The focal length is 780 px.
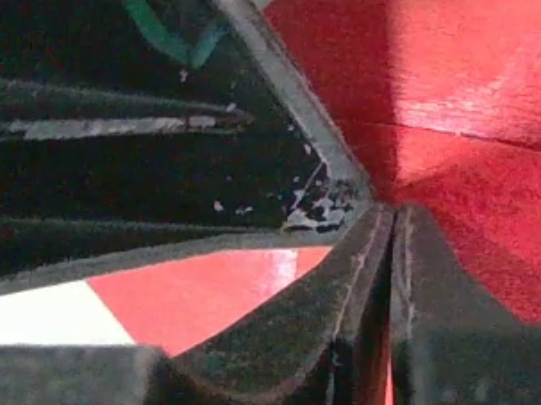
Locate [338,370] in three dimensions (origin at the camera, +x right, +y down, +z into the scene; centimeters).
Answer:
(0.7, 1.7, 8.0)

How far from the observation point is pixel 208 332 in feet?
0.631

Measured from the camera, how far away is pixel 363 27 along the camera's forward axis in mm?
141

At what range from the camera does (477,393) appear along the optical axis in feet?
0.105

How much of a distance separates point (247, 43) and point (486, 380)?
9.3cm

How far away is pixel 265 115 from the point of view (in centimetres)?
12.9

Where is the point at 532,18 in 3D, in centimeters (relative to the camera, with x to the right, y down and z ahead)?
(4.4, -3.1, 12.5)

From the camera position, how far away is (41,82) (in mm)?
114

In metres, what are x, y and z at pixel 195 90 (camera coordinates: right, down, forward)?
(-0.011, -0.017, 0.123)

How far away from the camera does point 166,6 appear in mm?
114

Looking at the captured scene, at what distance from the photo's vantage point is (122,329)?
0.681 feet

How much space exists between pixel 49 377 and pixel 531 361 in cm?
2.1

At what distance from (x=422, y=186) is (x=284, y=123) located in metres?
0.033

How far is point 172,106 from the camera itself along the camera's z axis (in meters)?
0.122

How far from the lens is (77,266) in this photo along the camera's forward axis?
0.409ft
